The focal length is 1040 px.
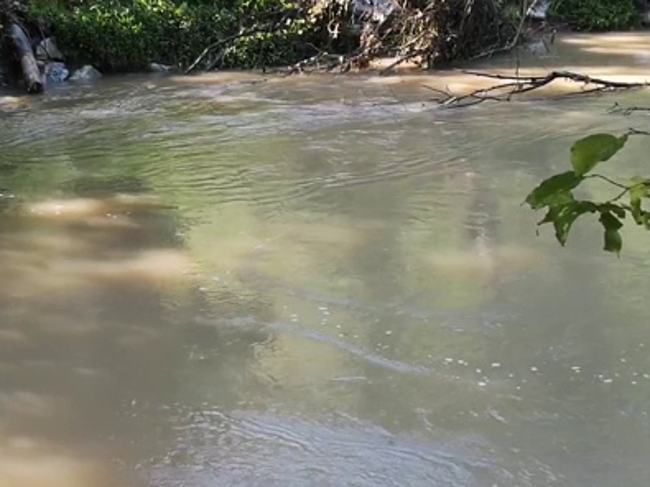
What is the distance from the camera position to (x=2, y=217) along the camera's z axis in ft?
20.4

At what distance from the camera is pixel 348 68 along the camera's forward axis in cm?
1165

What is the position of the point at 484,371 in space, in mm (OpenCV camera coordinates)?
(620, 496, 4043)

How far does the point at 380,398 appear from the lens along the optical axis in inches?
152

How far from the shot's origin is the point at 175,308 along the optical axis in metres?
4.72

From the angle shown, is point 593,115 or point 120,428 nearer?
point 120,428

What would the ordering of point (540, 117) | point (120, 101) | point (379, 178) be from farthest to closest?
1. point (120, 101)
2. point (540, 117)
3. point (379, 178)

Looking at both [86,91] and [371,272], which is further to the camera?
[86,91]

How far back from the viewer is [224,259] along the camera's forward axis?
539 centimetres

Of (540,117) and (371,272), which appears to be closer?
(371,272)

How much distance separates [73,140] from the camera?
8430 mm

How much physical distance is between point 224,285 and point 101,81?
22.9 feet

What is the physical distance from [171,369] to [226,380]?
0.82ft

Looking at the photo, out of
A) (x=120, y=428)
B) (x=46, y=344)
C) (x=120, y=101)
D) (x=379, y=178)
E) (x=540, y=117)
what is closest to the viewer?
(x=120, y=428)

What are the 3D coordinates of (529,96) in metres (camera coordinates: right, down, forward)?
(1.84, -1.33, 9.43)

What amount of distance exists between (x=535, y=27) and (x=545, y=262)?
31.6ft

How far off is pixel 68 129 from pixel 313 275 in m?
4.49

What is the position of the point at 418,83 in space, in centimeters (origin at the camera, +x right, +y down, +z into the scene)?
(97, -166, 1076)

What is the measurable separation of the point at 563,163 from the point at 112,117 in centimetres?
421

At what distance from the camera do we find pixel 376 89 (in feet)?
34.4

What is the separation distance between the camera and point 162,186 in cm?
694

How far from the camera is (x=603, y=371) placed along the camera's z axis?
13.2 feet

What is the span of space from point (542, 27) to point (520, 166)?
748cm
